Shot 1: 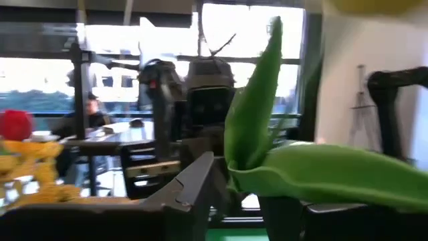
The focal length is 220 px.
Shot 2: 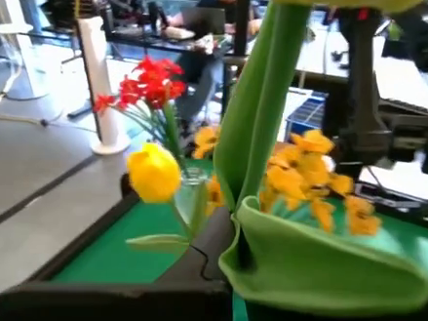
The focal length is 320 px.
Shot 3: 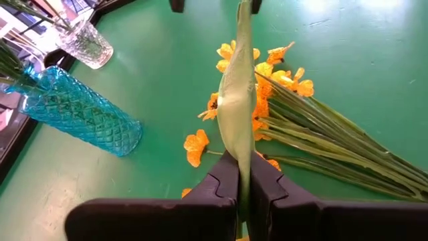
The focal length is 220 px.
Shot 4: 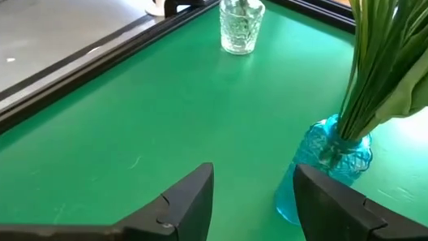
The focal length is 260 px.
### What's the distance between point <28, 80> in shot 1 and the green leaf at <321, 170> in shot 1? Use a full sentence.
As the crow flies, point <28, 80> in shot 1 to the green leaf at <321, 170> in shot 1 is 351.3 centimeters.

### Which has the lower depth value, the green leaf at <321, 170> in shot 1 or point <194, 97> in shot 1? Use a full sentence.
From the camera's viewpoint, the closer of the green leaf at <321, 170> in shot 1 and point <194, 97> in shot 1 is the green leaf at <321, 170> in shot 1.

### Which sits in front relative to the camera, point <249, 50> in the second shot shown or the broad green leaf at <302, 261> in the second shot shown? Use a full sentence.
When point <249, 50> in the second shot shown and the broad green leaf at <302, 261> in the second shot shown are compared by distance to the camera, the closer is the broad green leaf at <302, 261> in the second shot shown.

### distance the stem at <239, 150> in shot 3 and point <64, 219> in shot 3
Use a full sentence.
The Euclidean distance from the stem at <239, 150> in shot 3 to point <64, 219> in shot 3 measures 30.1 centimeters.

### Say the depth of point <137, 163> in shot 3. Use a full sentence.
Point <137, 163> in shot 3 sits 27.3 centimeters from the camera.

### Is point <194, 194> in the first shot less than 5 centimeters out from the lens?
No

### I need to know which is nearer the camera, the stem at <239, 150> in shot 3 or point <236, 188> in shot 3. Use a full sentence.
The nearer to the camera, of the stem at <239, 150> in shot 3 and point <236, 188> in shot 3, is point <236, 188> in shot 3.

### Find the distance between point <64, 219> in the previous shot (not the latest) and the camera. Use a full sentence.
The scene depth at point <64, 219> in the previous shot (not the latest) is 27.9 centimeters.

